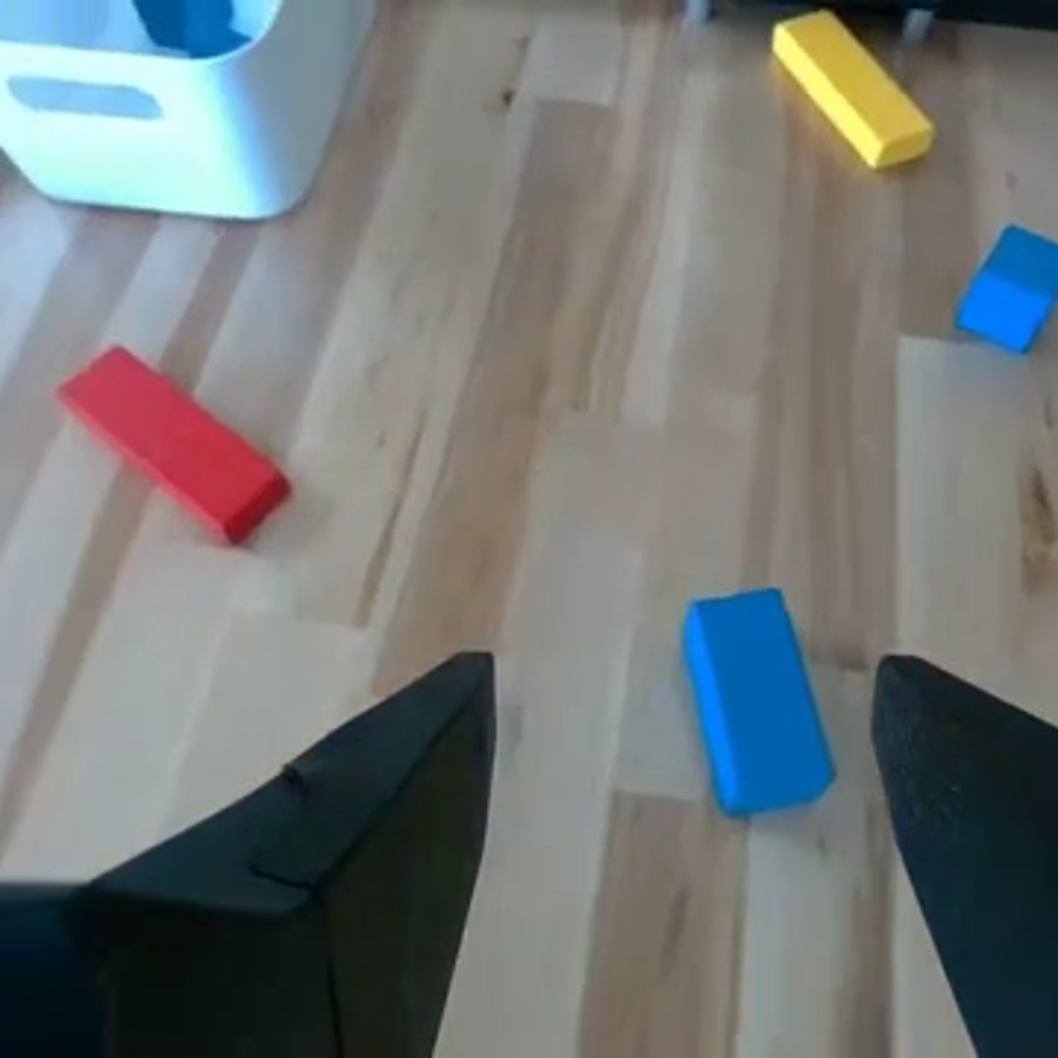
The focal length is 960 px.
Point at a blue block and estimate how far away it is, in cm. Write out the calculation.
Position in the image: (756, 697)
Opposite edges: (731, 595), (779, 810)
Size in the image = √((779 - 731)² + (810 - 595)²) = 220 px
Actual size ≈ 6.5 cm
Distance = focal length × actual size / size in the image = 960 × 6.5 / 220 = 28.4 cm
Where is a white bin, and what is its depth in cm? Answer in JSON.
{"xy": [110, 119], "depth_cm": 35.6}
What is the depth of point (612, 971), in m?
0.27
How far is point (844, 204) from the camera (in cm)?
40.9
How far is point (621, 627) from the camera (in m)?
0.32
